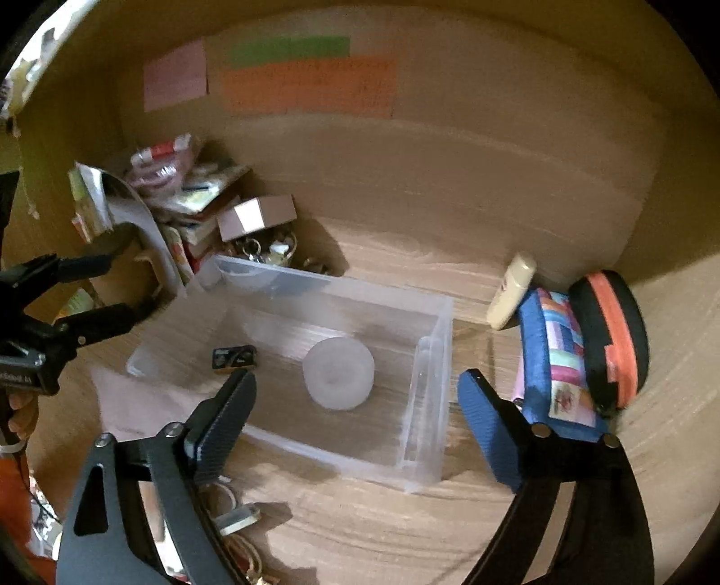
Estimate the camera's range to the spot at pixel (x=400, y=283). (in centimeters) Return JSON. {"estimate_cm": 37.7}
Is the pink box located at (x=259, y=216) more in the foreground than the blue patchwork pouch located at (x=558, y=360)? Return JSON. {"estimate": false}
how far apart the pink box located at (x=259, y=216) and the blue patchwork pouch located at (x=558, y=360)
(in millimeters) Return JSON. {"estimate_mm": 341}
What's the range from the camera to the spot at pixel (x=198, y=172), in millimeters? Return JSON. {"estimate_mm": 278}
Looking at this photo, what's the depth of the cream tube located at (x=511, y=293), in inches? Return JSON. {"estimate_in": 11.0}
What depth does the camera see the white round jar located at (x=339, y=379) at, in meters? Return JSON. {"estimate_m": 0.236}
